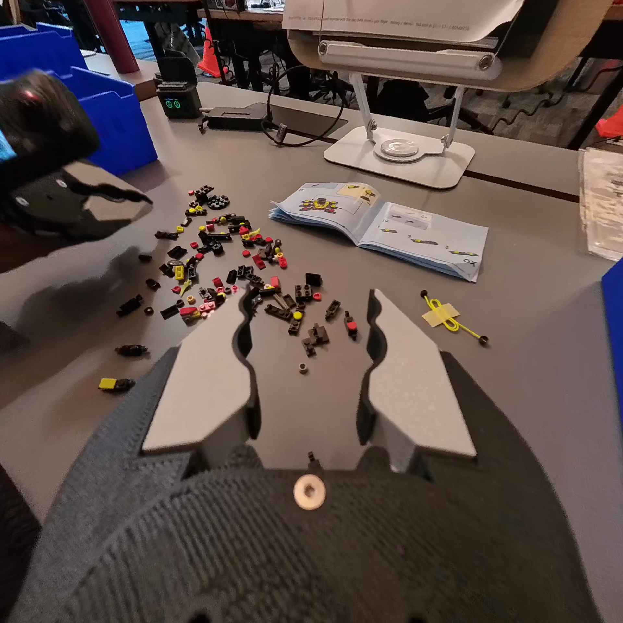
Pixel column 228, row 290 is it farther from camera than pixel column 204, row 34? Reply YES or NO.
NO
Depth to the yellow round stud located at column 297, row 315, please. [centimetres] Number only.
25.0
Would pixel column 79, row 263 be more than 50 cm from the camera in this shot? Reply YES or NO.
NO
